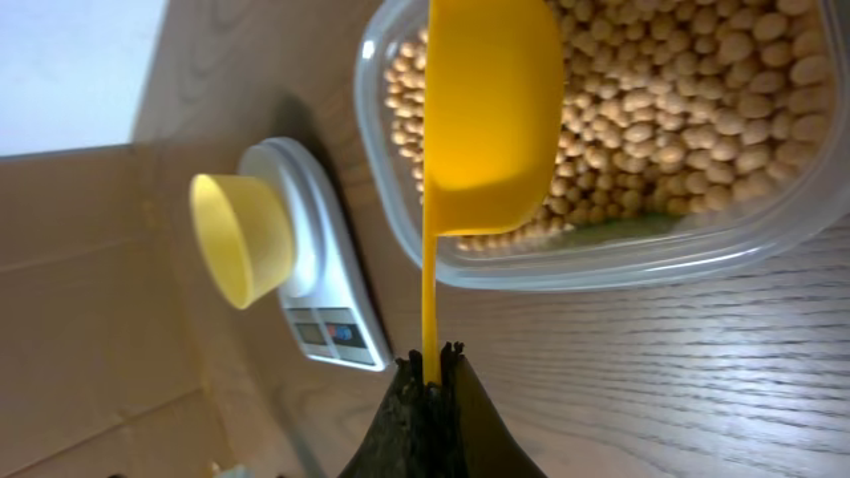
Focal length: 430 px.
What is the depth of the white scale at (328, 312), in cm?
38.7
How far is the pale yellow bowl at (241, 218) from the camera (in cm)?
34.4
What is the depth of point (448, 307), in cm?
29.6
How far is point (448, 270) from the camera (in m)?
0.176
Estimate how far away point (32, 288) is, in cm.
86.4
